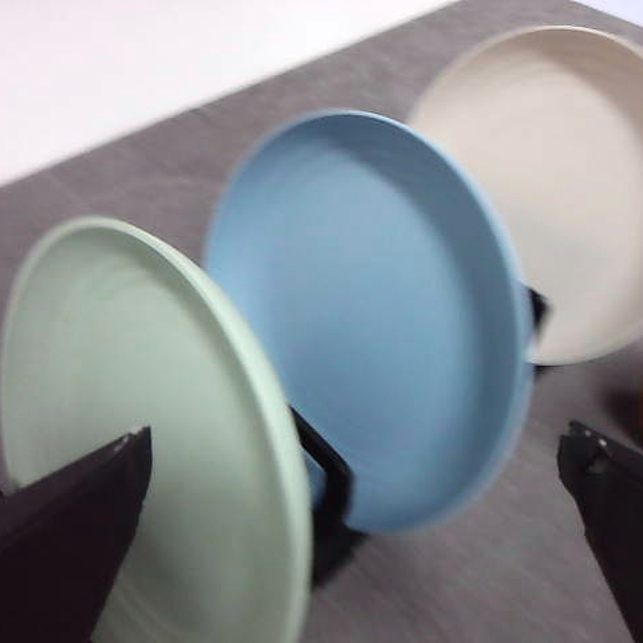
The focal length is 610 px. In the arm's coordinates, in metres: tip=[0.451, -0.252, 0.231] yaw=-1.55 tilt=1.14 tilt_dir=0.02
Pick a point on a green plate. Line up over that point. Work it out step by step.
Green plate: at (176, 382)
Spot straight below the gripper: below the picture
Offset right in the picture ≈ -0.073 m
Offset up in the picture ≈ 0.084 m
Picture right, in the arm's axes = (cos(yaw), sin(yaw)) = (cos(-1.55), sin(-1.55)) = (0.021, -1.000)
Picture up, in the arm's axes = (-sin(yaw), cos(yaw)) = (1.000, 0.021)
Move = offset right · picture right + offset up · picture up = -0.073 · (0.021, -1.000) + 0.084 · (1.000, 0.021) = (0.082, 0.075) m
Target = tip + move = (0.451, -0.252) + (0.082, 0.075) = (0.533, -0.177) m
Length of the move = √(0.082² + 0.075²) = 0.111 m
Lined up before the move (within 0.02 m)? 0.111 ≥ 0.02, so no
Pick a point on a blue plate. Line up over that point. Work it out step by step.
Blue plate: at (370, 315)
Spot straight below the gripper: below the picture
Offset right in the picture ≈ 0.007 m
Offset up in the picture ≈ 0.148 m
Picture right, in the arm's axes = (cos(yaw), sin(yaw)) = (cos(-1.55), sin(-1.55)) = (0.021, -1.000)
Picture up, in the arm's axes = (-sin(yaw), cos(yaw)) = (1.000, 0.021)
Move = offset right · picture right + offset up · picture up = 0.007 · (0.021, -1.000) + 0.148 · (1.000, 0.021) = (0.148, -0.004) m
Target = tip + move = (0.451, -0.252) + (0.148, -0.004) = (0.599, -0.256) m
Length of the move = √(0.148² + (-0.004)²) = 0.148 m
Lined up before the move (within 0.02 m)? 0.148 ≥ 0.02, so no
